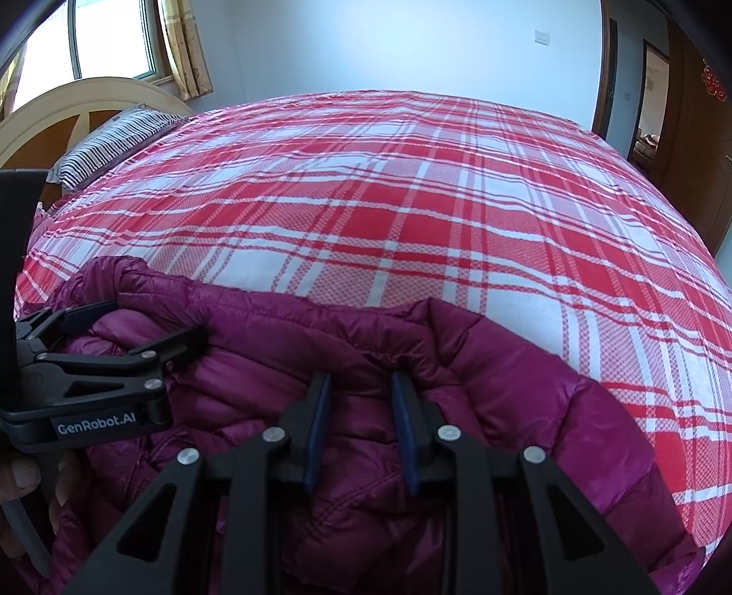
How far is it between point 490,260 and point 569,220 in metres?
0.114

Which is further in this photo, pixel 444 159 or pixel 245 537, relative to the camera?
pixel 444 159

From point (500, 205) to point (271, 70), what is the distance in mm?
1983

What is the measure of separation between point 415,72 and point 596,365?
1.776 meters

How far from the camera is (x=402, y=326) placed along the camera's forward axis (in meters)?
0.120

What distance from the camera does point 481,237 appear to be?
0.171 m

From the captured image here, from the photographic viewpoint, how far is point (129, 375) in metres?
0.086

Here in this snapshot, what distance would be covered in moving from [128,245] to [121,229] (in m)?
0.066

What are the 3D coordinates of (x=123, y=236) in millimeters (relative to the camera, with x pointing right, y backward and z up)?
(-270, -229, 72)

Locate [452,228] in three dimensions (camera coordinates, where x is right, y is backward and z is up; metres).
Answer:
(0.056, -0.178, 0.046)

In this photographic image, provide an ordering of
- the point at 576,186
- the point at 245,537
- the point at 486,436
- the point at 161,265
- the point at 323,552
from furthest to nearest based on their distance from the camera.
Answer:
the point at 576,186, the point at 161,265, the point at 486,436, the point at 323,552, the point at 245,537

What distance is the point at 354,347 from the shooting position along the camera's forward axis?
11.8 cm

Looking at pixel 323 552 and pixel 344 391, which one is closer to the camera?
pixel 323 552

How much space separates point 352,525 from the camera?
0.074 metres

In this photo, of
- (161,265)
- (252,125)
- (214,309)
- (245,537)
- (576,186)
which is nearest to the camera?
(245,537)

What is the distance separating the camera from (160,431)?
0.083 m

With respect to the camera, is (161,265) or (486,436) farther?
(161,265)

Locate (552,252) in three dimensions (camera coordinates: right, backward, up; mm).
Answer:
(126, -161, 31)

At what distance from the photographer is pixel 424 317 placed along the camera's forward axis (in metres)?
0.126

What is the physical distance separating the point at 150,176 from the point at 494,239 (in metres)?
0.532

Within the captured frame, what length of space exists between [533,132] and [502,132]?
9.4cm

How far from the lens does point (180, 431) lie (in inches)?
3.71

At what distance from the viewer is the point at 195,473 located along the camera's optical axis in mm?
54
